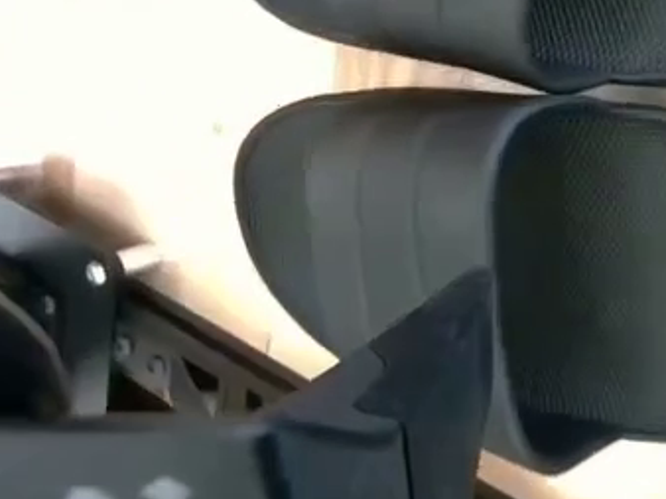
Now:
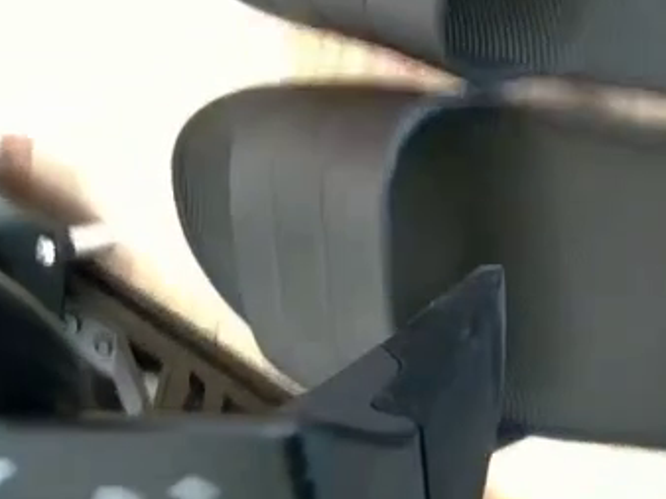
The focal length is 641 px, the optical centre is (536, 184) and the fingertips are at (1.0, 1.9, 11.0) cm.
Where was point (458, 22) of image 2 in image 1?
[535, 30]
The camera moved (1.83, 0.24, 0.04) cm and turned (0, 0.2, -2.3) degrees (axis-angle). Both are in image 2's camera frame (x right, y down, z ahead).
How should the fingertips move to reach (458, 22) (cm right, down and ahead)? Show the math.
Same point in image 1: (535, 30)
Lens distortion: small
Corrected for the turn = (535, 30) rotated by (0, -0.2, 2.3) degrees = (539, 30)
Parallax in x = 539 − 458 = 81 px
Pixels from centre = 539 − 536 = 3 px
Depth = (focal length × move right − pixels from centre × move ahead) ÷ parallax = (641 × 1.83 − 3 × 0.04) ÷ 81 = (1173.03 − 0.12) ÷ 81 = 1172.91 ÷ 81 = 14.5 cm
Right of the camera = (x − centre x) × depth ÷ focal length = (458 − 536) × 14.5 ÷ 641 = -1.8 cm
Down from the camera = (y − centre y) × depth ÷ focal length = (22 − 184) × 14.5 ÷ 641 = -3.7 cm
Offset = (right, down, depth) − fingertips = (-1.8, -3.7, 14.5) − (1.0, 1.9, 11.0) = (-2.8, -5.6, 3.5) cm
If I closed now, would that point be between the fingertips? no
